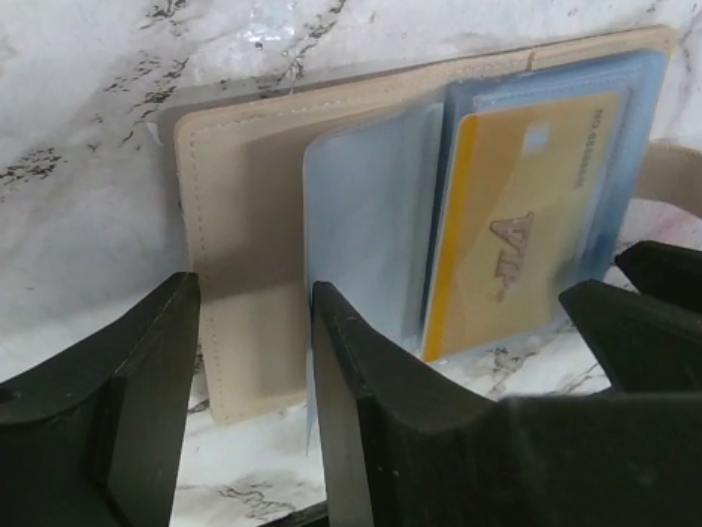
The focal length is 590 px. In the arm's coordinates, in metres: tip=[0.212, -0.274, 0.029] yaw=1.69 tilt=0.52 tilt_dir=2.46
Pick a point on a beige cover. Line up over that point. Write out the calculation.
Beige cover: pixel (238, 151)
Spot straight below the gripper: (235, 272)
Error right in the picture ≈ 0.002 m
Error up in the picture ≈ 0.036 m
Picture right, in the arm's axes = (cos(yaw), sin(yaw)) = (cos(1.69), sin(1.69)) = (-0.119, 0.993)
Picture up, in the arm's axes = (-sin(yaw), cos(yaw)) = (-0.993, -0.119)
Move = error right × picture right + error up × picture up = 0.002 × (-0.119, 0.993) + 0.036 × (-0.993, -0.119) = (-0.036, -0.002) m
New position = tip + move = (0.212, -0.274) + (-0.036, -0.002) = (0.176, -0.276) m
Length of the move = √((-0.036)² + (-0.002)²) = 0.036 m
Lined up already (within 0.02 m)? 0.036 ≥ 0.02, so no
